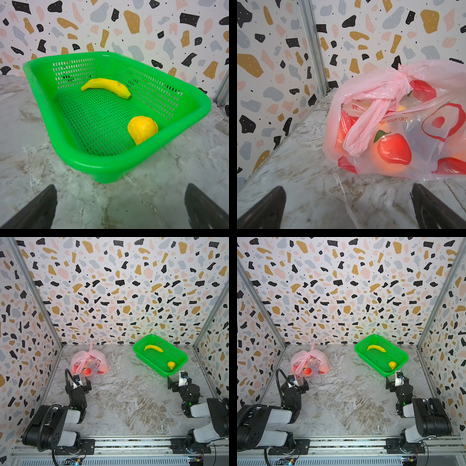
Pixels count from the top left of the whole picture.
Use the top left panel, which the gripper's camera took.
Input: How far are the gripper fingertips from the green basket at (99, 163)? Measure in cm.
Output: 3.3cm
